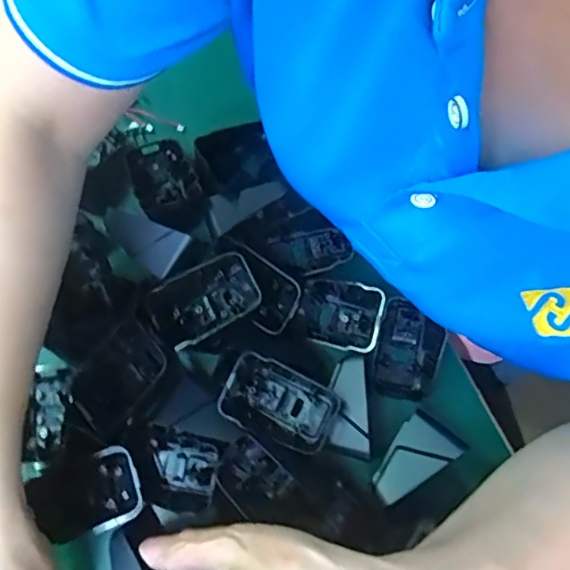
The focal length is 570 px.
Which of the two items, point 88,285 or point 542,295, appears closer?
point 542,295

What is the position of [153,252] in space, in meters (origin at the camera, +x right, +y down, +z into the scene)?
(-0.089, -0.022, 0.382)

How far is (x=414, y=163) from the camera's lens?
23.6cm

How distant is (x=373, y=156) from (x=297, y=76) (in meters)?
0.049

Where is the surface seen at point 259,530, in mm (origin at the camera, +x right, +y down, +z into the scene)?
(-12, 113, 262)

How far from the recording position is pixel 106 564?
34.9 centimetres

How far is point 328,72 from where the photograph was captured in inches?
9.32

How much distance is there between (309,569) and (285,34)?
0.738 feet

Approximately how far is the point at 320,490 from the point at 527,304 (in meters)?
0.202

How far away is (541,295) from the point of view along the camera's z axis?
239 millimetres

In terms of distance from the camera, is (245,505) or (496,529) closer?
(496,529)

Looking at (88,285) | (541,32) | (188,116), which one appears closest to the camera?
(541,32)

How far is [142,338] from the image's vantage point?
36.3 centimetres

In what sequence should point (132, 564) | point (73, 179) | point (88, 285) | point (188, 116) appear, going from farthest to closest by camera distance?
1. point (188, 116)
2. point (88, 285)
3. point (132, 564)
4. point (73, 179)

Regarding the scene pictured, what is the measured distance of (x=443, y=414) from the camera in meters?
0.412

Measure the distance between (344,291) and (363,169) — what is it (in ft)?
0.508

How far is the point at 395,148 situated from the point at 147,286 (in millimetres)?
201

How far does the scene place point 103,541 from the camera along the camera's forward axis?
35.2 cm

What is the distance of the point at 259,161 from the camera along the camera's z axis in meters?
0.423

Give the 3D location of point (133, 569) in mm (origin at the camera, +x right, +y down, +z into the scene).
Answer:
(-92, 173, 342)

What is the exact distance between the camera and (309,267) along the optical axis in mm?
411

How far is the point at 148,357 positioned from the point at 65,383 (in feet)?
0.248

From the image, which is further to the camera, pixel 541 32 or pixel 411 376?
pixel 411 376
